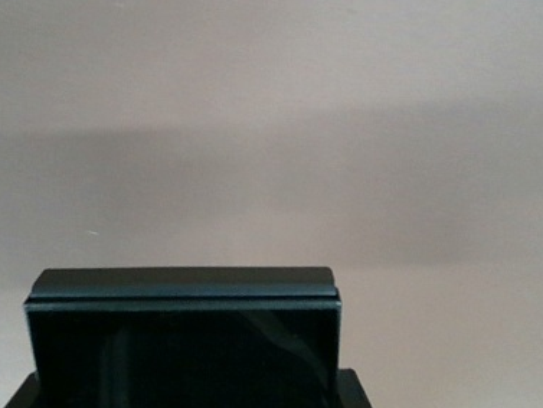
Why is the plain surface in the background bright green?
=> It isn't green; it's greyish beige.
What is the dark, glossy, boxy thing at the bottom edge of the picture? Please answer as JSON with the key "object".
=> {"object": "probably part of the gripper"}
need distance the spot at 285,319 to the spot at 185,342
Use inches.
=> 1.0
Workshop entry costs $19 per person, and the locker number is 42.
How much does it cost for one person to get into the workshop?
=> Entry costs $19 per person.
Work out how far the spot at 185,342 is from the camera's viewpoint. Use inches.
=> 5.2
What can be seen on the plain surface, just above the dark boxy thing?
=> A soft, broad shadow.
